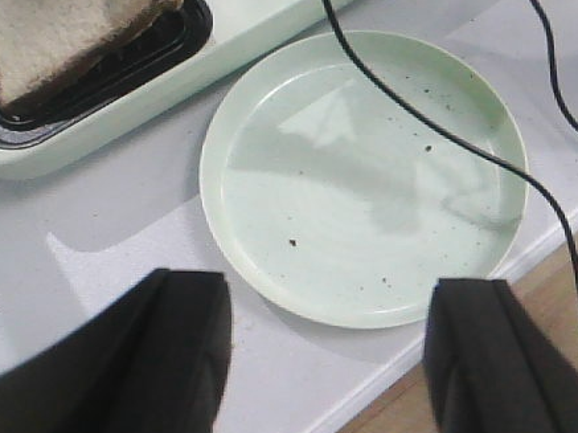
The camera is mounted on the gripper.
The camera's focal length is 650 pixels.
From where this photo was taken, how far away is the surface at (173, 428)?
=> 8.0 centimetres
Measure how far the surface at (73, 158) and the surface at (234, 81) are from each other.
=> 10.8 centimetres
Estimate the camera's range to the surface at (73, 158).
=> 36.5 centimetres
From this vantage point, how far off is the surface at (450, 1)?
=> 42.9 centimetres
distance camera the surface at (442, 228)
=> 36.6 centimetres
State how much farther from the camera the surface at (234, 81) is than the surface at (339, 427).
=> 6.7 centimetres
